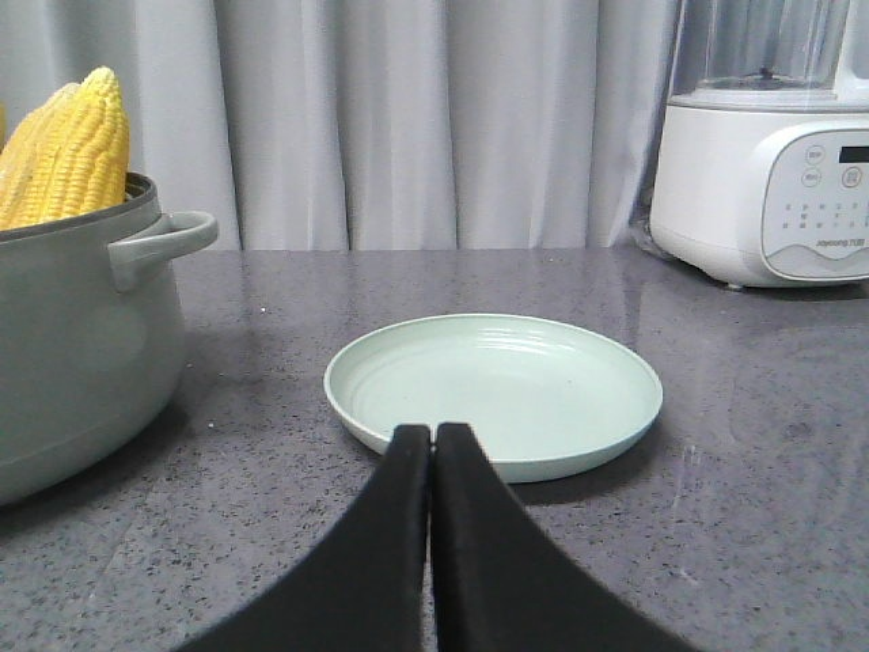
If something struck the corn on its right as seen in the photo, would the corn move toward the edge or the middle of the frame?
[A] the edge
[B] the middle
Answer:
A
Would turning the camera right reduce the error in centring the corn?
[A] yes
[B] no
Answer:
B
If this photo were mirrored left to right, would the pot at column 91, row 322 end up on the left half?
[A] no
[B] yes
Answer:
A
